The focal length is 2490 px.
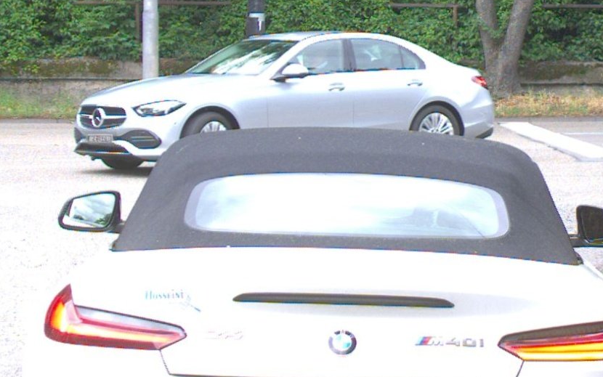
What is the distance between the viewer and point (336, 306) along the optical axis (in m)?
6.57

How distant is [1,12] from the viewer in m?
38.1

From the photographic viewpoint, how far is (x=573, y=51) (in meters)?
39.3

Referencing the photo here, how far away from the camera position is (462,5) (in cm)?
3952

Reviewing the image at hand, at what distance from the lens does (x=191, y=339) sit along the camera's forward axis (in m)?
6.55

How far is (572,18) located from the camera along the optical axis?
129ft

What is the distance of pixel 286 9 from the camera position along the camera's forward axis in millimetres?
39403

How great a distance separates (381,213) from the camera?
7235 mm
